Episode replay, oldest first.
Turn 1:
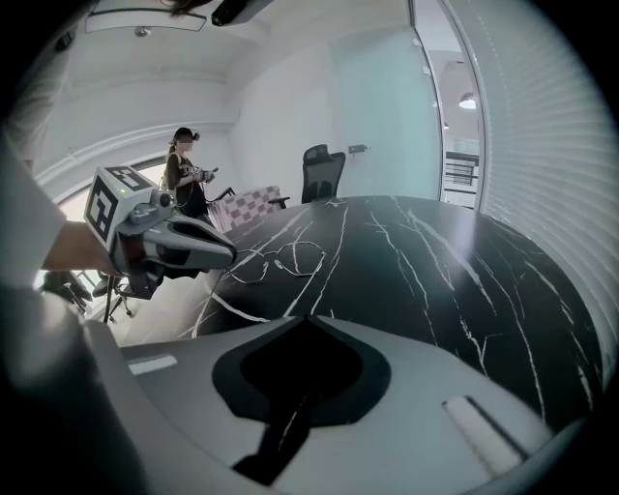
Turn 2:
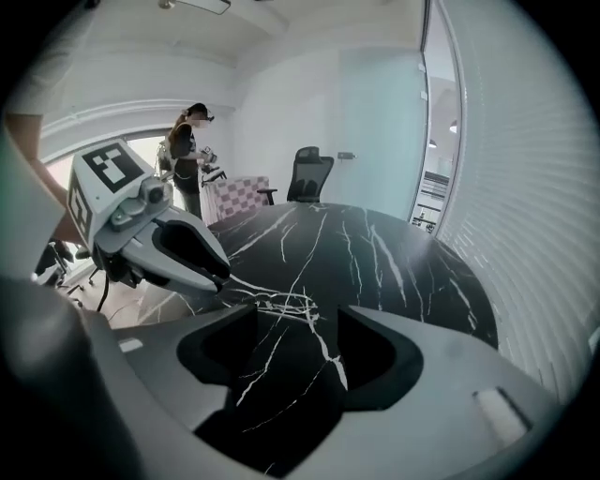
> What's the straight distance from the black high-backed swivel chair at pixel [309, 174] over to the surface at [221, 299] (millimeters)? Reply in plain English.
Looks like 1482 millimeters.
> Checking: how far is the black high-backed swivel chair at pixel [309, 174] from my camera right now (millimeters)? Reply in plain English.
It's roughly 1443 millimeters from the lens.
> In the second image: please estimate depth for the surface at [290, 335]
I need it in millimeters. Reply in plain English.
Roughly 159 millimeters.
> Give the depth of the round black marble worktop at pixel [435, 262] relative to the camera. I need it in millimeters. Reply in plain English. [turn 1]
Maybe 160 millimeters.
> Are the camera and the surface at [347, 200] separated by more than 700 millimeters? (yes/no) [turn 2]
Yes
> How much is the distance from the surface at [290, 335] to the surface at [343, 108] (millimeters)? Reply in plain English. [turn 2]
Approximately 1934 millimeters.
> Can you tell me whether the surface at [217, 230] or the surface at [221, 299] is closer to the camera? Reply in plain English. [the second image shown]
The surface at [221, 299] is closest.
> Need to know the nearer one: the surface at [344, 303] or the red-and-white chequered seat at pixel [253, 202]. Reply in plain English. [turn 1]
The surface at [344, 303], by the look of it.
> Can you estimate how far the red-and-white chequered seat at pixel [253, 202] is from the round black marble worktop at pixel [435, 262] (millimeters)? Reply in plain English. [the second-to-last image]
approx 1433 millimeters
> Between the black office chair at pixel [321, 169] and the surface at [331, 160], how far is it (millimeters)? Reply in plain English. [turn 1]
About 144 millimeters, straight-line.
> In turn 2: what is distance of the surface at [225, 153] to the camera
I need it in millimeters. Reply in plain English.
2469 millimeters.
